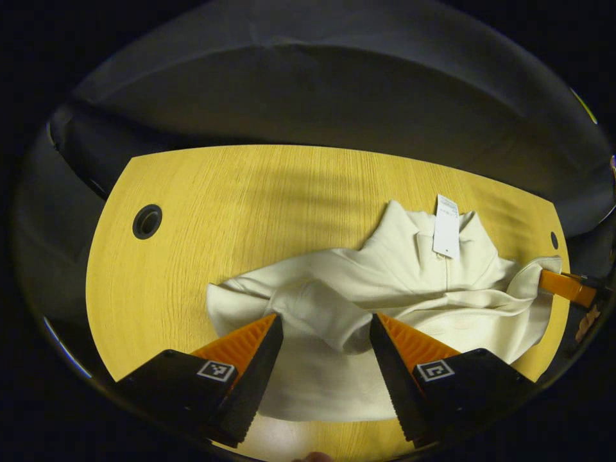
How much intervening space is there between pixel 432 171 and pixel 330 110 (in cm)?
23.7

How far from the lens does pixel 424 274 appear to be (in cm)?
24.4

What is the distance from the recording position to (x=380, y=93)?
0.20 meters

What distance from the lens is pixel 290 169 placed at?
320 mm

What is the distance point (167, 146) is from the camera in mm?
340

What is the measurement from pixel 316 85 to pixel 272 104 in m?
0.07

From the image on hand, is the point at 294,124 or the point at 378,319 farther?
the point at 294,124

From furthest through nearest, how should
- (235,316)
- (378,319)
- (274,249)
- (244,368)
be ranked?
(274,249)
(235,316)
(378,319)
(244,368)

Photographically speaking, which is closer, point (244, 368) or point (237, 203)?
point (244, 368)

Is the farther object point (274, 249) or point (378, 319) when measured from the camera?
point (274, 249)

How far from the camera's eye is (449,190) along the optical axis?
31.8 cm

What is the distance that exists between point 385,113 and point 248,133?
22.4 cm

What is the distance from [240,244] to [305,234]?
8.7cm

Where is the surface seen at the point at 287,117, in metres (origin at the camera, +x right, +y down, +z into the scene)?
(-0.036, -0.196, 0.270)

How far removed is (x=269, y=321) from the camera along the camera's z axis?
0.13m

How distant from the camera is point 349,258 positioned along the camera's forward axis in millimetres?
235

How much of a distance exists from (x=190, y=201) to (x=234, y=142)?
0.487 ft

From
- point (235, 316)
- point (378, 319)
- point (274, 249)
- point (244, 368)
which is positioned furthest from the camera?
point (274, 249)

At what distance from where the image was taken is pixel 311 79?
0.20m

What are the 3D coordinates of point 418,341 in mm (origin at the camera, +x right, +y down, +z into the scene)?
(63, 75, 92)

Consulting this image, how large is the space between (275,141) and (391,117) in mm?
199

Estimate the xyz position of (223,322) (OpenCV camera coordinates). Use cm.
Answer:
(-8.9, 10.4, 17.8)

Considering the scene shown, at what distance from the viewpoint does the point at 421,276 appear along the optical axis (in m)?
0.24
